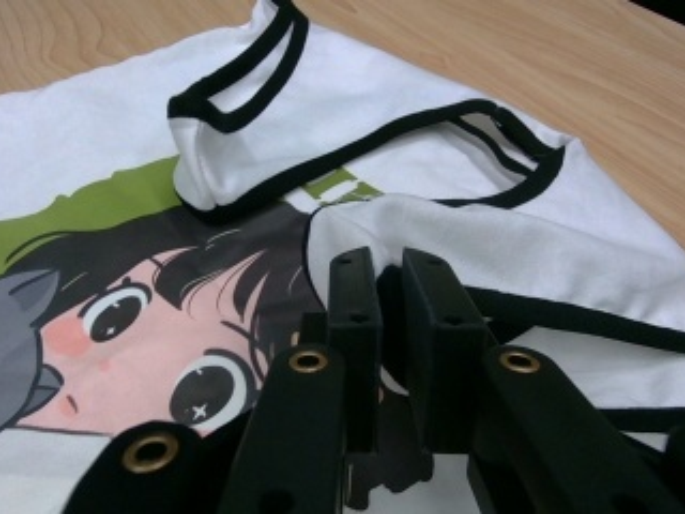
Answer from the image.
Q: Tell me how far into the scene the surface at <390, 320> sits, measured from the camera. Use cm. No need to be exact. Reply in plain English.
A: 10 cm, roughly.
Q: How much more depth does the surface at <48, 172> have than the surface at <161, 365>? Use cm. No need to be exact. Reply in plain English.
A: Around 5 cm, I think.
Q: Which is closer to the camera if you compare the surface at <439, 33> and the surface at <416, 275>? Reply in plain English.
A: The surface at <416, 275> is the nearer one.
Q: Has the surface at <11, 56> got more than 20 cm of space between it and the camera? Yes or no?
A: Yes
Q: For the log: distance between the surface at <11, 56> and the surface at <48, 172>? Use cm. No need to be exact. Reply in plain English.
A: My estimate is 11 cm.
Q: Measure the surface at <439, 33> to the surface at <161, 365>, straight line. Use cm. No need to be exact. Reply in plain English.
A: It comes to 27 cm.
Q: Find the depth of the surface at <157, 309>. Use cm. No need to be exact. Reply in plain English.
A: 16 cm or so.
